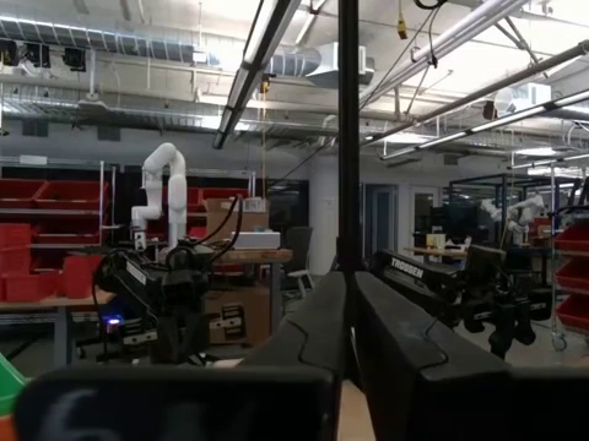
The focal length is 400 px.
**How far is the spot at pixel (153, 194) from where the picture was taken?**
Approximately 2.41m.

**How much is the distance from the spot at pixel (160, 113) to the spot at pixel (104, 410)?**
Approximately 4.89m.

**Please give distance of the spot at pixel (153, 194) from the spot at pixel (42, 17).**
Approximately 1.87m.

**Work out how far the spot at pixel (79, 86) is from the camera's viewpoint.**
Approximately 4.06m.

